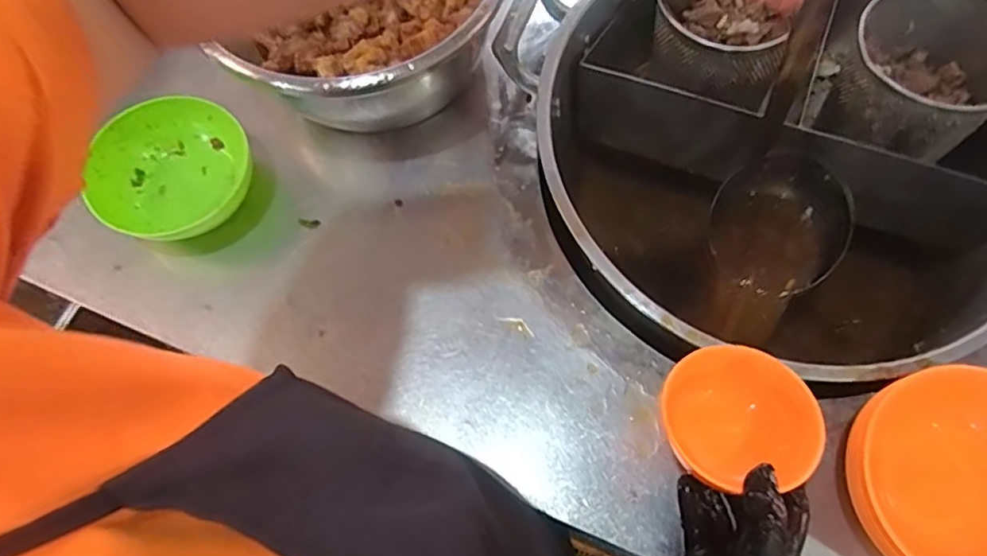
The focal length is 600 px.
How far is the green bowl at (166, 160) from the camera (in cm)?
51.5
